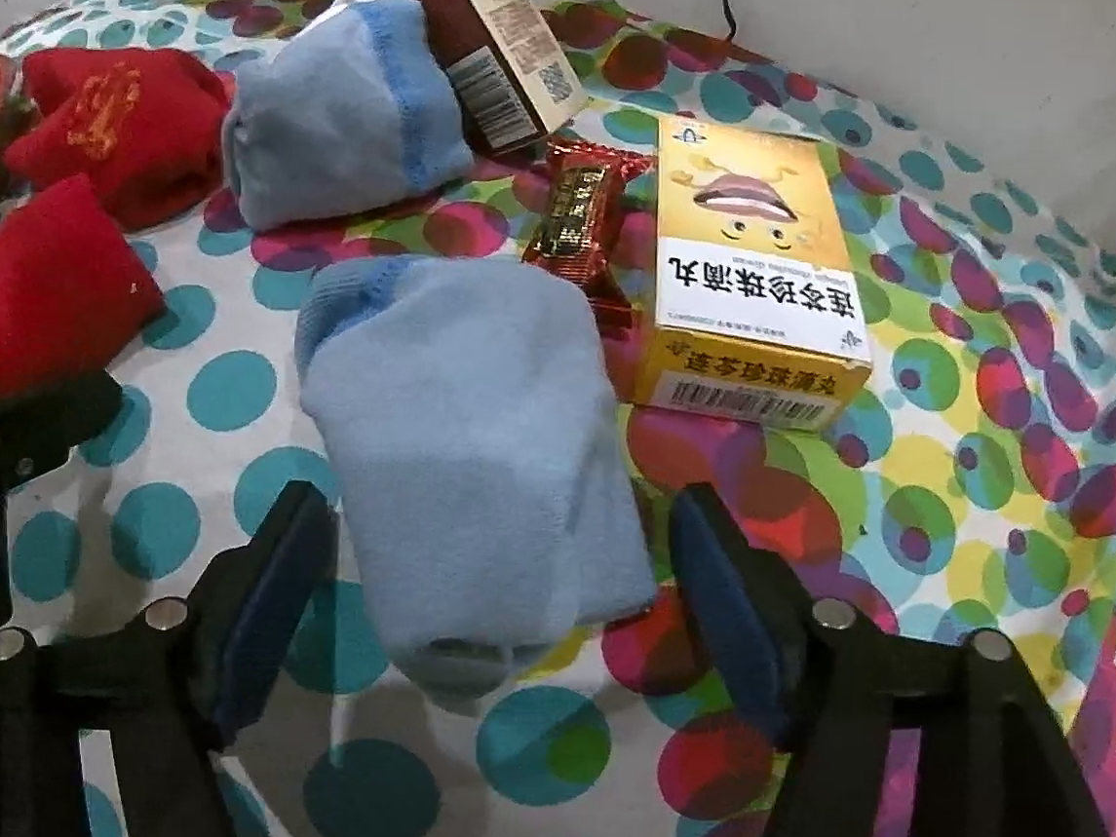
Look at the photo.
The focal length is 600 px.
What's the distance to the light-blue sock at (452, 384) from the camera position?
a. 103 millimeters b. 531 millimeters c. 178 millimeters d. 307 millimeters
a

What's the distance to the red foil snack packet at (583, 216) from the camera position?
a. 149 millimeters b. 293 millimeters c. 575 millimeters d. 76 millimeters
a

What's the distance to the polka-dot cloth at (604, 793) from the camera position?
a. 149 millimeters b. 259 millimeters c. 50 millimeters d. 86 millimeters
d

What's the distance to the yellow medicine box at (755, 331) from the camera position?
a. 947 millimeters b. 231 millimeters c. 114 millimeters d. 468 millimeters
c

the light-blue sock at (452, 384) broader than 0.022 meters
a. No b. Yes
b

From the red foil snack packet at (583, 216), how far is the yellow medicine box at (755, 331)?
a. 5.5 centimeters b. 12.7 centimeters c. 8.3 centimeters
a

